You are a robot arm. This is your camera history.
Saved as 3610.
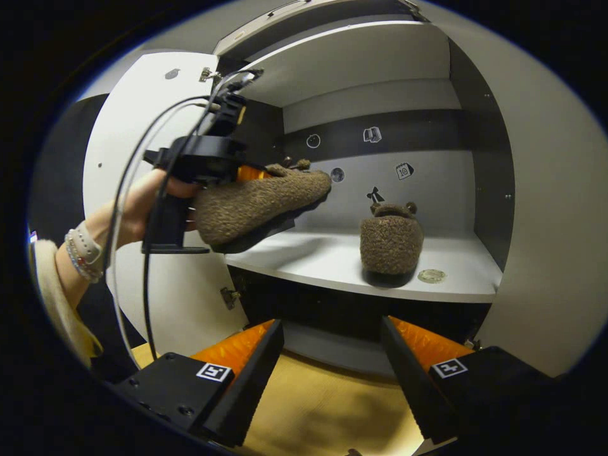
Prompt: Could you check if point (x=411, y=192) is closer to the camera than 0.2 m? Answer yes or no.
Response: No.

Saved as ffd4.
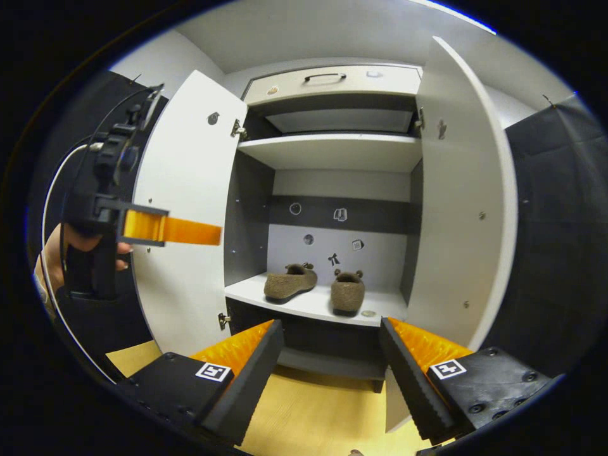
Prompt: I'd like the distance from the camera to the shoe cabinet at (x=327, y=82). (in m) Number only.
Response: 0.412

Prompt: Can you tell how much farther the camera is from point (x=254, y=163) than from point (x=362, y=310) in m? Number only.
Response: 0.191

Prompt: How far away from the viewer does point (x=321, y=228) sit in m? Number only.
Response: 0.699

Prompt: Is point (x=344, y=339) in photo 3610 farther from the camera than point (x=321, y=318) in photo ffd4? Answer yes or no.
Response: No.

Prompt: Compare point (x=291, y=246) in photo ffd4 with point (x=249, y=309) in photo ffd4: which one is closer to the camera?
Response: point (x=249, y=309) in photo ffd4

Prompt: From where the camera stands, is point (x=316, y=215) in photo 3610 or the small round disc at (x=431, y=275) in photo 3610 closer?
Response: small round disc at (x=431, y=275) in photo 3610

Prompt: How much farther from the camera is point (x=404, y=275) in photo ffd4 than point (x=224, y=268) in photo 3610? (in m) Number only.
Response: 0.165

